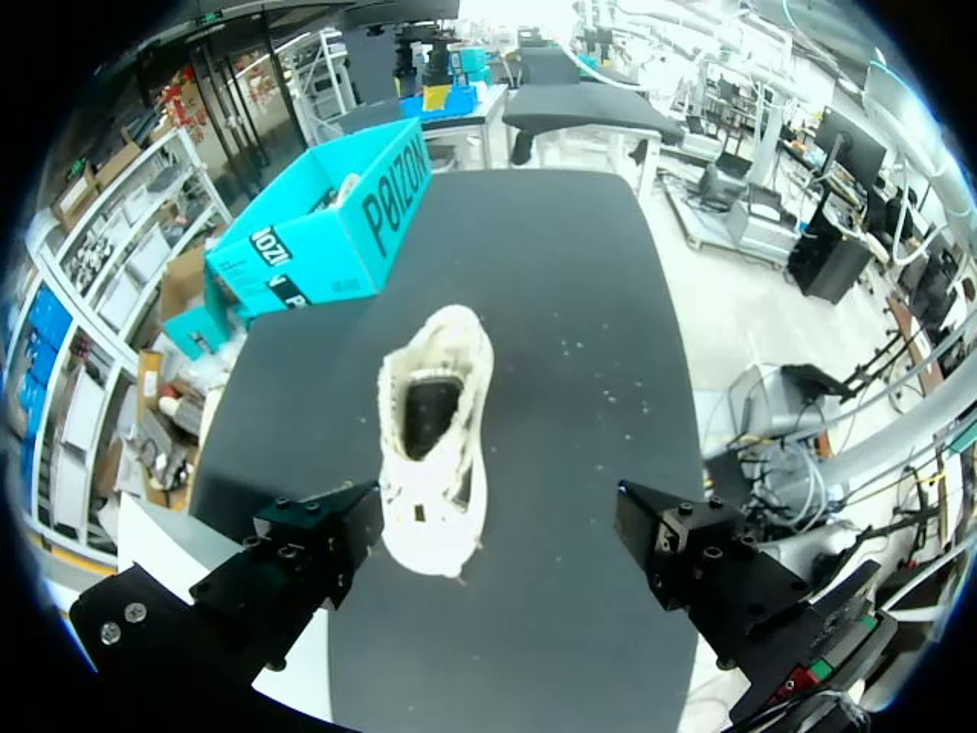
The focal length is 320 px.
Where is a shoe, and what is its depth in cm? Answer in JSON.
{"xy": [435, 381], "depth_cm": 27.3}
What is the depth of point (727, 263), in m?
1.452
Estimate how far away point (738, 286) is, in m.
1.365
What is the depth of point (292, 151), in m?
2.203
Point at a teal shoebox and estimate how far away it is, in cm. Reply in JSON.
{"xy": [296, 251], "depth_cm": 35.0}
